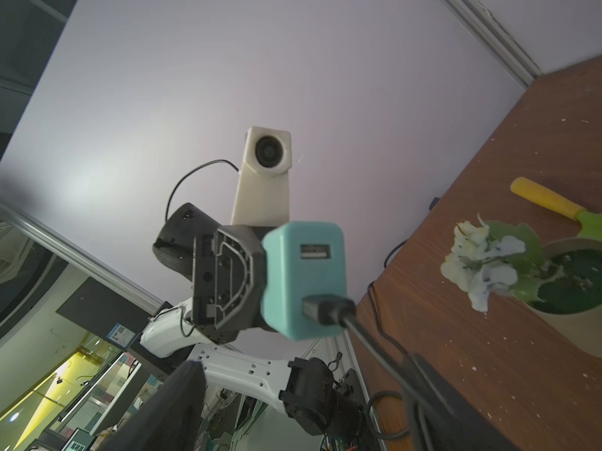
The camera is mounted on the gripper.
Operator question: is the potted plant on the right of the gripper? Write 1 for yes and 0 for no. 1
What advance is still needed to bring the fingertips level with the potted plant? Reply in plain English. Approximately 4.9 inches.
